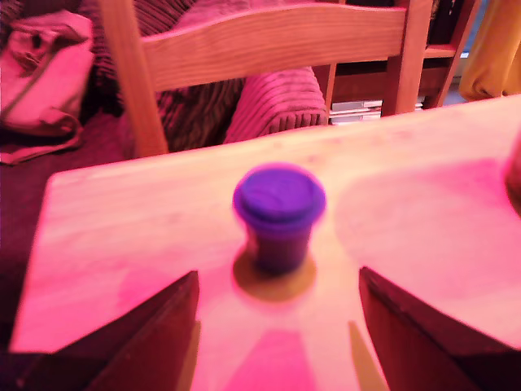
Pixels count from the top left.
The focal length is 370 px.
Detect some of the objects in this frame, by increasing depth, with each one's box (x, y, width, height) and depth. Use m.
- purple lidded cup: [233, 164, 93, 111]; 0.129 m
- wooden chair: [99, 0, 333, 156]; 0.362 m
- corduroy cushion: [225, 67, 102, 76]; 0.520 m
- corduroy cushion: [78, 0, 165, 152]; 0.583 m
- sofa: [0, 0, 327, 348]; 0.585 m
- pink bag: [0, 11, 94, 154]; 0.785 m
- wooden bookshelf: [313, 0, 168, 110]; 1.130 m
- yellow curtain: [460, 0, 61, 100]; 1.460 m

